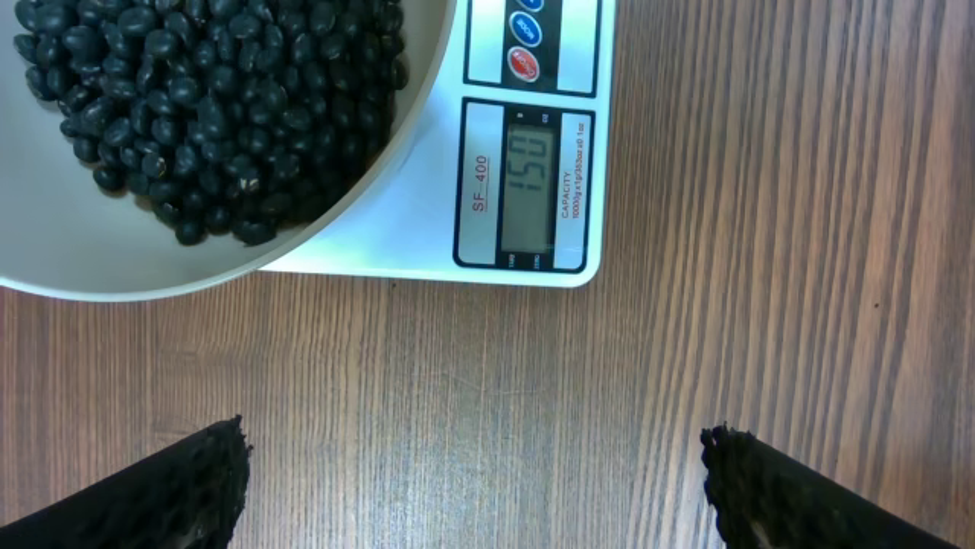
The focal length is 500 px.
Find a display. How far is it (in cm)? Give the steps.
Position in the image: (526, 220)
Endpoints: (524, 252), (531, 127)
Span in pixels = sqrt((531 - 524)**2 + (252 - 127)**2) = 125 px
Physical span ~ 5.1 cm
Distance from the camera = focal length * physical span / span in pixels = 500 * 5.1 / 125 = 20.4 cm
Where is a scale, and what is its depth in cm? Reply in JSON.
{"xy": [482, 214], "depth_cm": 19.9}
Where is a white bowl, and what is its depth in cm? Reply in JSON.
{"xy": [89, 250], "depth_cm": 14.5}
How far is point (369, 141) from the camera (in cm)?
16.9
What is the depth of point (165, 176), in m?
0.164
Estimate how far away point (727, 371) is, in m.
0.225
